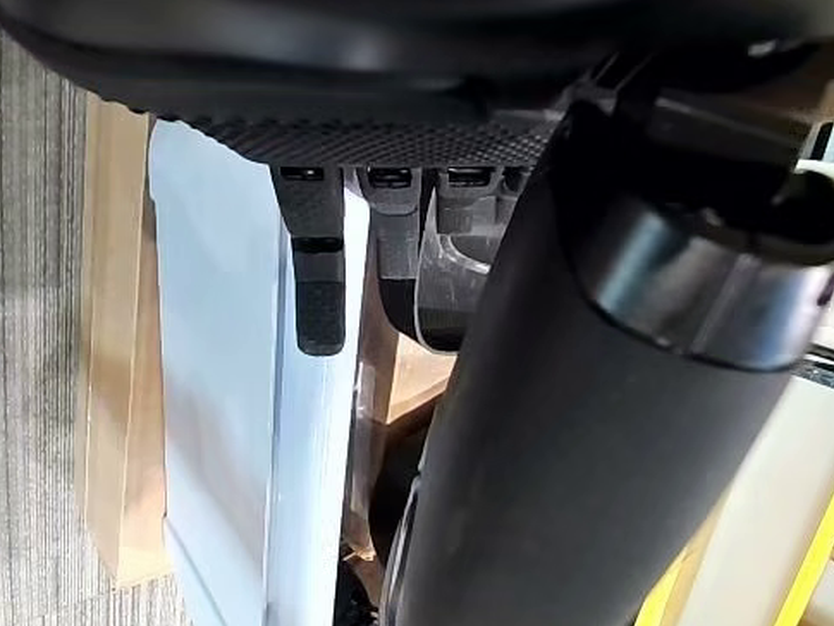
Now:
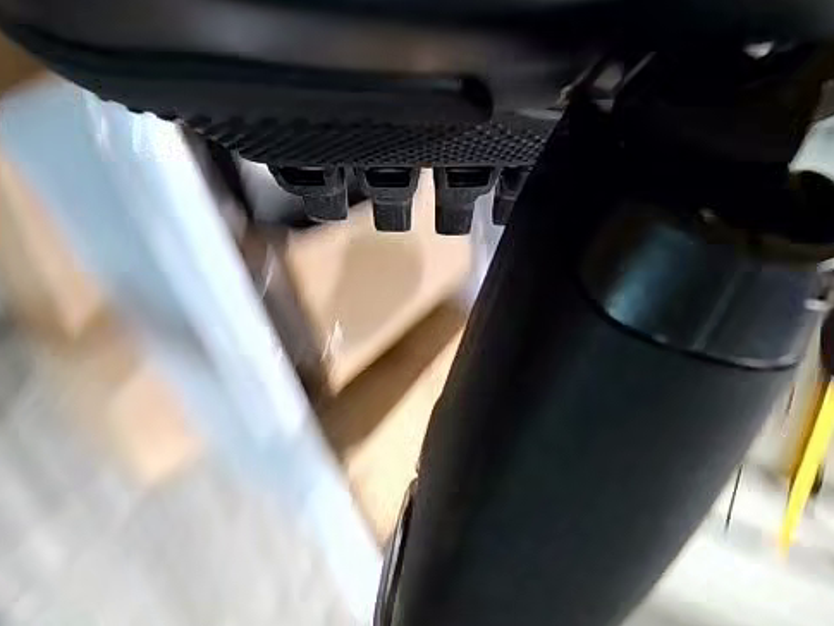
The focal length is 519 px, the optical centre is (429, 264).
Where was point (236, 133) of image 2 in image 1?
on the gripper
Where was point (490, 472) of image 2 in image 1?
on the gripper
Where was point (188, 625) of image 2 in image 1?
out of view
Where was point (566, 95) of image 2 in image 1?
on the gripper
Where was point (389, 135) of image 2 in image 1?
on the gripper
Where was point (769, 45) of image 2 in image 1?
on the gripper
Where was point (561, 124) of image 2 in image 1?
on the gripper
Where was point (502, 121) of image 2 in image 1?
on the gripper
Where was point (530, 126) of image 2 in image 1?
on the gripper
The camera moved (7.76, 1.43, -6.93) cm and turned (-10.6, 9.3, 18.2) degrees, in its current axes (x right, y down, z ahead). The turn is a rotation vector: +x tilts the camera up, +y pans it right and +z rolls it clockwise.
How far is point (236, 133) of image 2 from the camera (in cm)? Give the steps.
In image 1: it moves with the camera, so can't triangulate
Estimated depth ≈ 8.1 cm
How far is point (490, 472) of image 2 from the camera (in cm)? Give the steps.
In image 1: it moves with the camera, so can't triangulate
Estimated depth ≈ 7.2 cm
